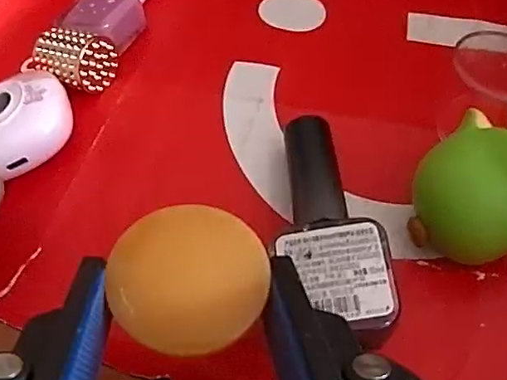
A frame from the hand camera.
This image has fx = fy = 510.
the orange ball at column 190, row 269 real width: 4 cm.
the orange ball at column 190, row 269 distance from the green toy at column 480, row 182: 8 cm.
